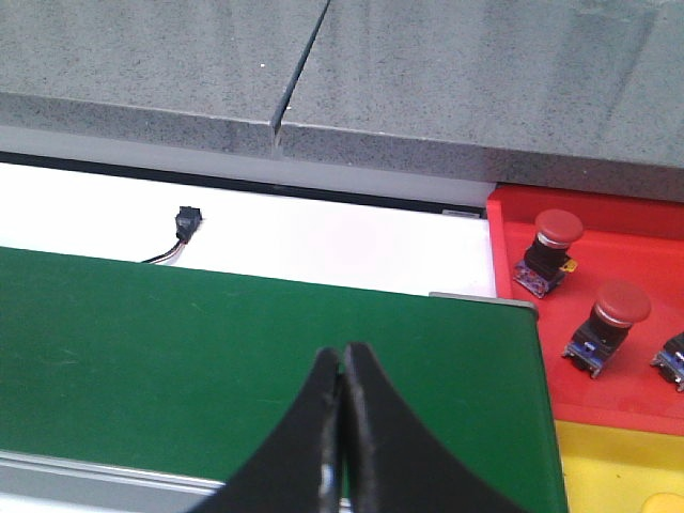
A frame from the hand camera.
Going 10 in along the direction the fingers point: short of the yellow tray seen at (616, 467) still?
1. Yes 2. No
2
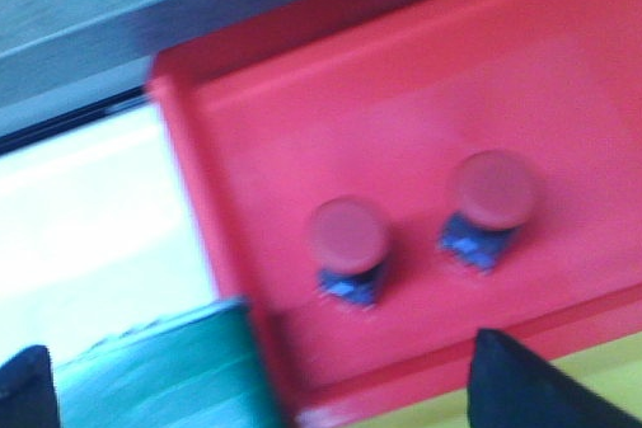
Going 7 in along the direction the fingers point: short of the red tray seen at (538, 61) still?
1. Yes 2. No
1
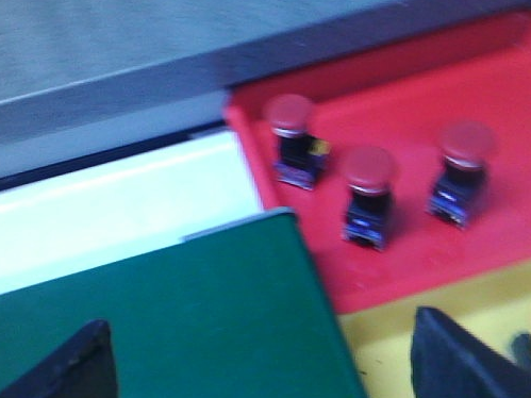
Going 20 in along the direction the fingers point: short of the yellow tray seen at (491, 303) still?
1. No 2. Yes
1
